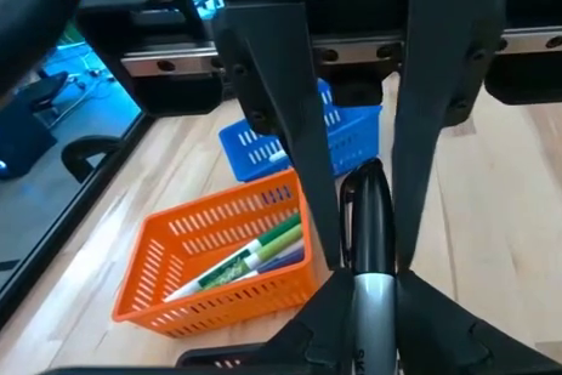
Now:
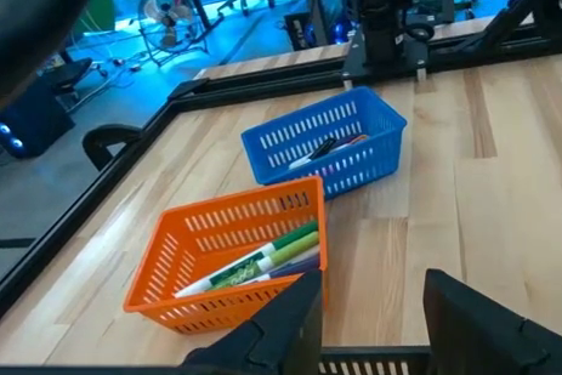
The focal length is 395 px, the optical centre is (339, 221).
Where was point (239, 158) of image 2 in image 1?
[220, 158]
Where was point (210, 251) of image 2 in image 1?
[197, 253]
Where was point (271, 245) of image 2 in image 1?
[257, 242]
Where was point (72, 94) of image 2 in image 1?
[51, 109]
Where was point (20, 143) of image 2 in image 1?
[2, 164]
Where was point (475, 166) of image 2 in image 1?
[454, 144]
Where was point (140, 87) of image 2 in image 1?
[118, 97]
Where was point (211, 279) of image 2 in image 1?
[200, 281]
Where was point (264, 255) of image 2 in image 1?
[250, 252]
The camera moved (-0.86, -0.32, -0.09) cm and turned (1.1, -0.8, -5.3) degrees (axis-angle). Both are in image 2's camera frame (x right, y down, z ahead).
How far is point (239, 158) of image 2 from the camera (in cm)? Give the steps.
Match in image 1: (220, 158)
Lens distortion: small
Corrected for the turn = (220, 158) rotated by (-1.1, 0.8, 5.3) degrees = (232, 156)
Parallax in x = 232 − 239 = -7 px, too small to triangulate
Estimated depth ≈ 51.1 cm
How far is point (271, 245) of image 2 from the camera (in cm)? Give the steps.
Match in image 1: (257, 242)
Lens distortion: small
Corrected for the turn = (257, 242) rotated by (-1.1, 0.8, 5.3) degrees = (261, 242)
Parallax in x = 261 − 271 = -10 px
Pixels from centre = 261 − 339 = -78 px
Depth = (focal length × move right − pixels from centre × move ahead) ÷ parallax = (395 × (-0.86) − (-78) × (-0.09)) ÷ (-10) = (-339.7 − 7.02) ÷ (-10) = -346.72 ÷ (-10) = 34.7 cm
